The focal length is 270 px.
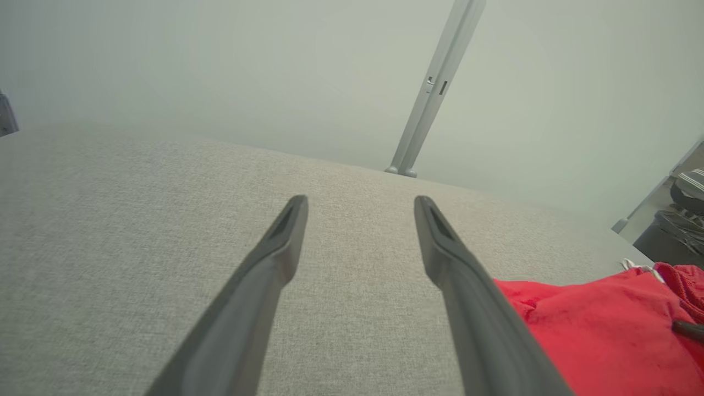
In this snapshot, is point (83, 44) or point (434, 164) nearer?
point (83, 44)

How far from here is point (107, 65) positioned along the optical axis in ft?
1.869

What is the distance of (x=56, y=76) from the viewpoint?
56.7 centimetres

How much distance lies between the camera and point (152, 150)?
331 millimetres

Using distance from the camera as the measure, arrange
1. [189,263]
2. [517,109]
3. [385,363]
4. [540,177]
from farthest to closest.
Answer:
[540,177] → [517,109] → [189,263] → [385,363]

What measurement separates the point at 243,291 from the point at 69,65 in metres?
0.833

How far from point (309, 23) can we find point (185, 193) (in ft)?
1.562

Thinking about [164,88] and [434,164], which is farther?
[434,164]

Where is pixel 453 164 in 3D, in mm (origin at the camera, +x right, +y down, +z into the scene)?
(312, -74, 826)

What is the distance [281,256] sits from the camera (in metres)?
0.077

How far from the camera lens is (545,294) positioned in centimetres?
28.2

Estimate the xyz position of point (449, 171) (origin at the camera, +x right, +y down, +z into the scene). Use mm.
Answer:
(303, -53, 841)

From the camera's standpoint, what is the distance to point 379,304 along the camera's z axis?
0.227 m

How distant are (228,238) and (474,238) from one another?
0.951 feet

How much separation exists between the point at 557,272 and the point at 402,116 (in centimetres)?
50.1

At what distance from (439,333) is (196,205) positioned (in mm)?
254

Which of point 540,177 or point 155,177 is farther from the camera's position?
point 540,177

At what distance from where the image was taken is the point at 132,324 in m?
0.167

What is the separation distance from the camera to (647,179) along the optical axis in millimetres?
959

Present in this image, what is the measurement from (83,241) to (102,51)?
0.590 metres

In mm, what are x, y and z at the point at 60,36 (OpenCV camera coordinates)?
(-619, -323, 526)

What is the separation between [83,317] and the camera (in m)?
0.161

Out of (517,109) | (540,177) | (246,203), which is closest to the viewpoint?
(246,203)
